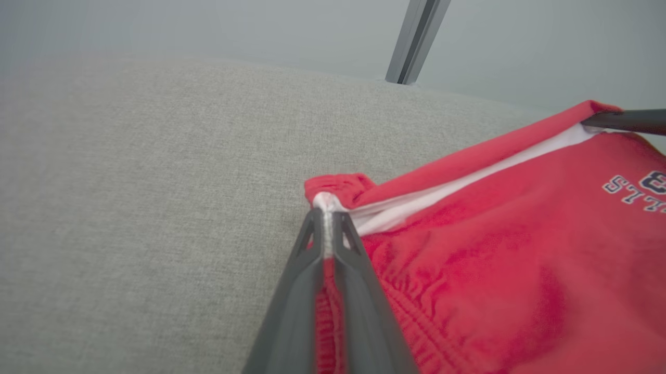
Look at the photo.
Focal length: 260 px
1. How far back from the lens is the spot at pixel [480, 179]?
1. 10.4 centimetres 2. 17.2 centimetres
2
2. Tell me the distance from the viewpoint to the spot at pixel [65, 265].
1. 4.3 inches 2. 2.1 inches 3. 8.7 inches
1
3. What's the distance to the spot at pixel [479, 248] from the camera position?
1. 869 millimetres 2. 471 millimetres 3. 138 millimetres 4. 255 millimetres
3
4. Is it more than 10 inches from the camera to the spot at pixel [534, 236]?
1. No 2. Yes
1
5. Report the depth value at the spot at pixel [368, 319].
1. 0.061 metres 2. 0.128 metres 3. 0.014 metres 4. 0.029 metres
1
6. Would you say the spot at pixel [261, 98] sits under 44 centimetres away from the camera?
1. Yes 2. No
1
